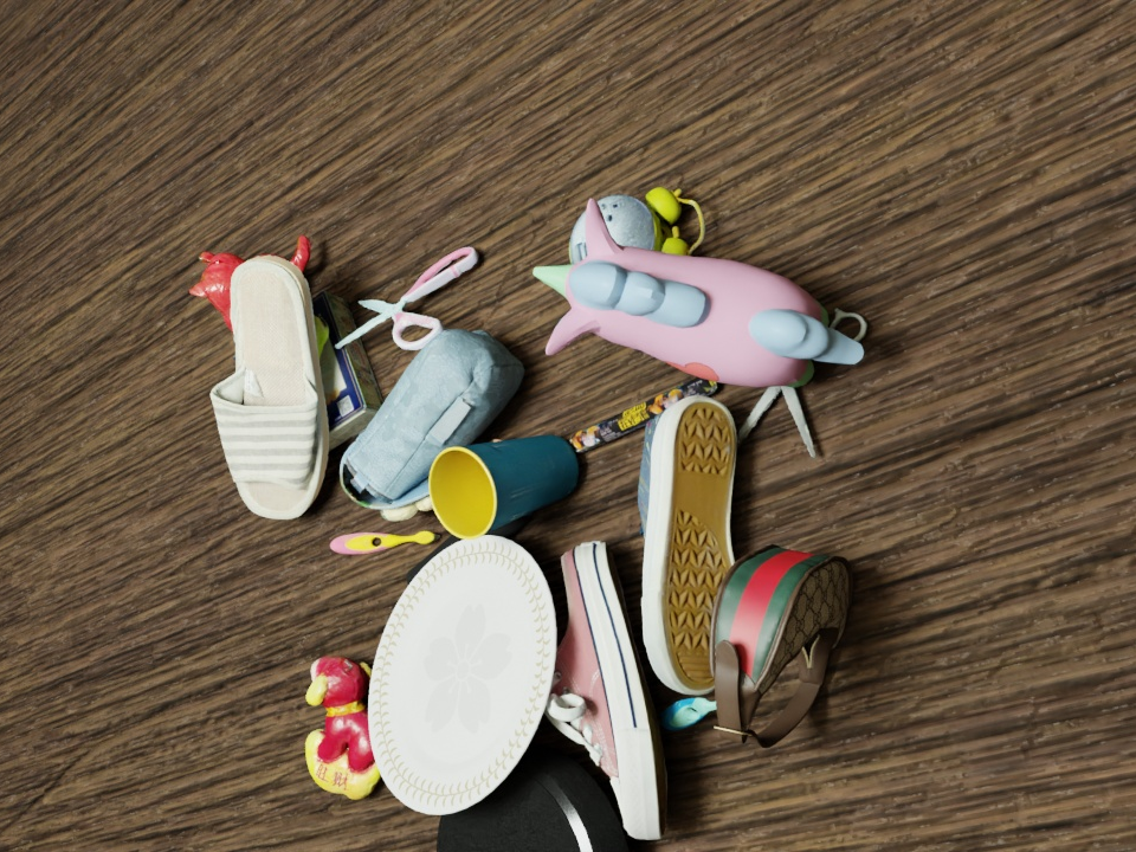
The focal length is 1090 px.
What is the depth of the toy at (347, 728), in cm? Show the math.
Opposite edges: (337, 657), (350, 799)
Real span across the view ≈ 13.8 cm
Apparent span = sqrt((350 - 337)^2 + (799 - 657)^2) = 143 px
Depth = focal length * real span / apparent span = 1090 * 13.8 / 143 = 105.2 cm
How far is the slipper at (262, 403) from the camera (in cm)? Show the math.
Opposite edges: (249, 259), (284, 519)
Real span across the view ≈ 26.0 cm
Apparent span = sqrt((284 - 249)^2 + (519 - 259)^2) = 262 px
Depth = focal length * real span / apparent span = 1090 * 26.0 / 262 = 108.2 cm
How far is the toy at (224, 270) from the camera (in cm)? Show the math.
Opposite edges: (214, 307), (306, 236)
Real span across the view ≈ 12.4 cm
Apparent span = sqrt((306 - 214)^2 + (307 - 236)^2) = 116 px
Depth = focal length * real span / apparent span = 1090 * 12.4 / 116 = 116.5 cm
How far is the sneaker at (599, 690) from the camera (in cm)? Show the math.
Opposite edges: (563, 553), (646, 840)
Real span across the view ≈ 24.4 cm
Apparent span = sqrt((646 - 563)^2 + (840 - 553)^2) = 299 px
Depth = focal length * real span / apparent span = 1090 * 24.4 / 299 = 88.9 cm
